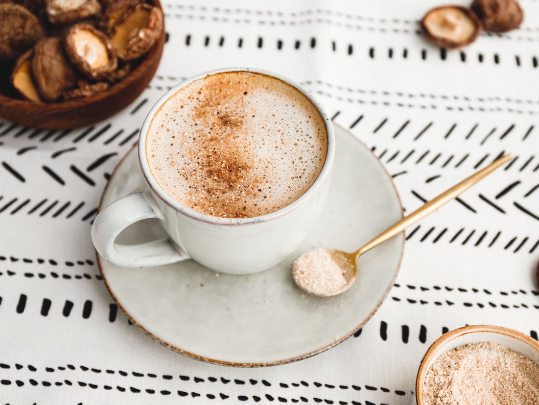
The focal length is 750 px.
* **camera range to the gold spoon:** 38.0 cm
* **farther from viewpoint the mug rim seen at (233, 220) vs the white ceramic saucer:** the white ceramic saucer
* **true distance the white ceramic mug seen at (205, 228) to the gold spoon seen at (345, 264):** 8.4 cm
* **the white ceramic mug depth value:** 33.0 cm
